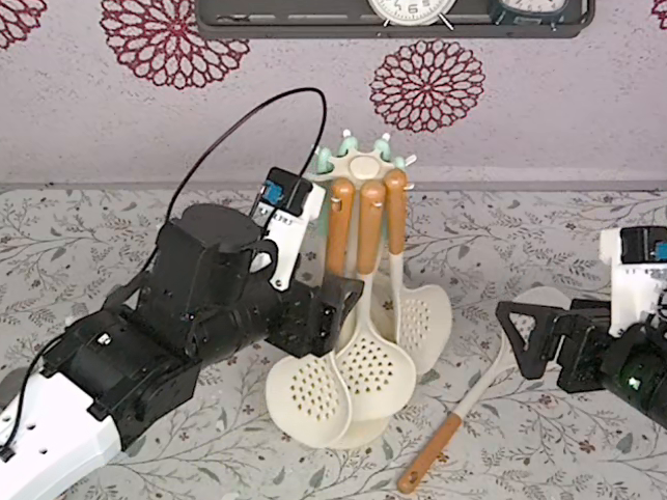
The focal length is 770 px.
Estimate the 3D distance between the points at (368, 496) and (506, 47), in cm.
64.9
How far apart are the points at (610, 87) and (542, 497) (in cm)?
61.0
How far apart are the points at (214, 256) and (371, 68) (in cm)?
67.7
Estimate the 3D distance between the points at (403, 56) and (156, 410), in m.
0.755
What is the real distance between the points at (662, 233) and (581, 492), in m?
0.422
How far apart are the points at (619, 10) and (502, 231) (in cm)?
34.7
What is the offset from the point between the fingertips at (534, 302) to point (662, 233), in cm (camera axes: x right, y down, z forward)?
7.0, -6.1, -10.8
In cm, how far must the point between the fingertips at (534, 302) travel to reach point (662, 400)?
16.8
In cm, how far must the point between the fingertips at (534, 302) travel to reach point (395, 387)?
21.8
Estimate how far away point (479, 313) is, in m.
1.090
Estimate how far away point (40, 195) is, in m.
1.235
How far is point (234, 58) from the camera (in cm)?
110.9
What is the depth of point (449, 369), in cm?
103.0
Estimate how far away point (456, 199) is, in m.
1.231
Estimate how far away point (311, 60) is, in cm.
111.0
